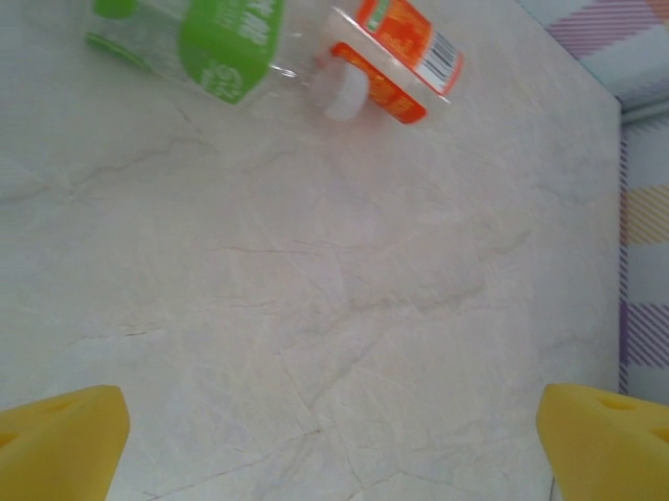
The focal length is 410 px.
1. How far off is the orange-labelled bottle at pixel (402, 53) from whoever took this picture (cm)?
23.7
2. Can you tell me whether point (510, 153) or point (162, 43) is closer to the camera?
point (162, 43)
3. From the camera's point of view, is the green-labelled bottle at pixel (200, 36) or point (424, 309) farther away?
point (424, 309)
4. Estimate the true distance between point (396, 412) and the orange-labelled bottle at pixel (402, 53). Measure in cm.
23.8
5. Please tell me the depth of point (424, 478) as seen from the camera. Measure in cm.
30.7
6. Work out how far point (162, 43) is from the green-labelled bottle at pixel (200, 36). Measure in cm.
1.8
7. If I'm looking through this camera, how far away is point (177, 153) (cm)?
21.4
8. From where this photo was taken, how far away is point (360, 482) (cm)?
27.0
